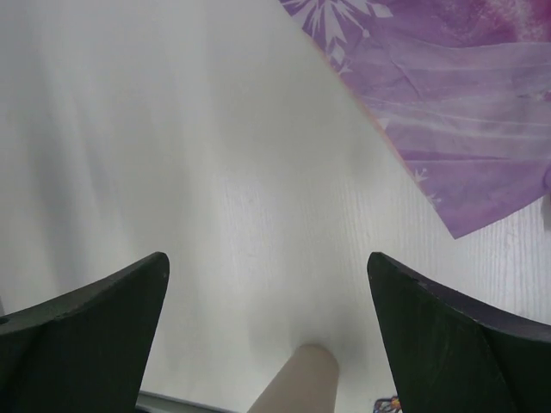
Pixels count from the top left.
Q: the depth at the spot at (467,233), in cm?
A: About 31.1 centimetres.
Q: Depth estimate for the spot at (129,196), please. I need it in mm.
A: 456 millimetres from the camera.
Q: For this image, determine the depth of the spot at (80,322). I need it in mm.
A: Looks like 80 millimetres.
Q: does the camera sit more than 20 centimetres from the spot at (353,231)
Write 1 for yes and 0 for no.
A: 1
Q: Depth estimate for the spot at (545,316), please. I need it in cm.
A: I'd say 30.6 centimetres.
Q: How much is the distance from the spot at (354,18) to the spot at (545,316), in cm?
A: Roughly 32.5 centimetres in a straight line.
